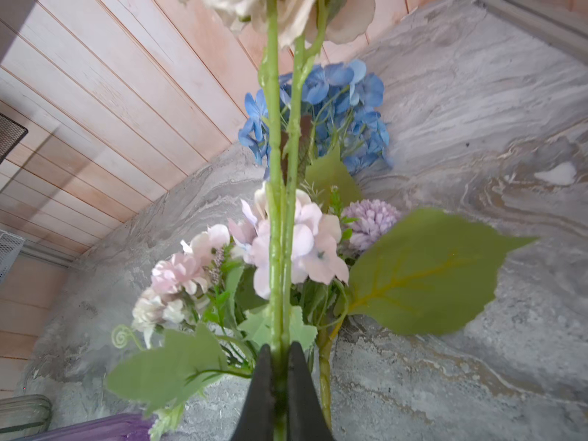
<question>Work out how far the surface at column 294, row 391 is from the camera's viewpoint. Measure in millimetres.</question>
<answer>It's roughly 69 millimetres from the lens.</answer>
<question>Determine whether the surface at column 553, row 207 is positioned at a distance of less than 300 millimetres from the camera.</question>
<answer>yes</answer>
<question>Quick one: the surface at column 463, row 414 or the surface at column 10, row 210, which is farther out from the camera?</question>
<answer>Probably the surface at column 10, row 210.</answer>
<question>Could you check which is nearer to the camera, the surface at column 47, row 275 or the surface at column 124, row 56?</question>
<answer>Closer: the surface at column 124, row 56</answer>
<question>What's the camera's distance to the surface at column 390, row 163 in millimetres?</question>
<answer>Approximately 284 millimetres.</answer>
